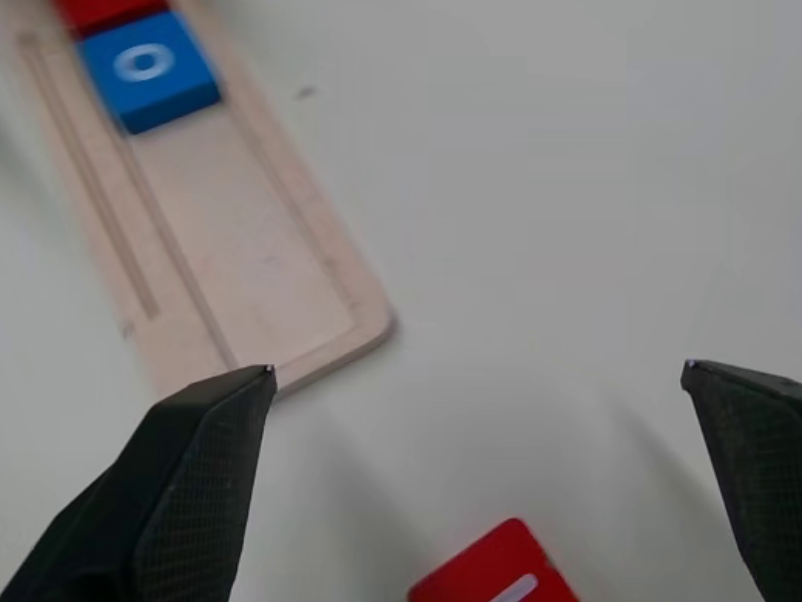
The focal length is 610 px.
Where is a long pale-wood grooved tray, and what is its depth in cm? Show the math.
Pixel: (232, 266)
Edge pixels: (80, 220), (267, 109)
Size in the image = √((267 - 80)² + (220 - 109)²) = 217 px
Actual size ≈ 6.1 cm
Distance = focal length × actual size / size in the image = 610 × 6.1 / 217 = 17.1 cm
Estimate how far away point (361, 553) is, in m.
0.136
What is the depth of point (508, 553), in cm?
13.6
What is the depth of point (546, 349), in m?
0.162
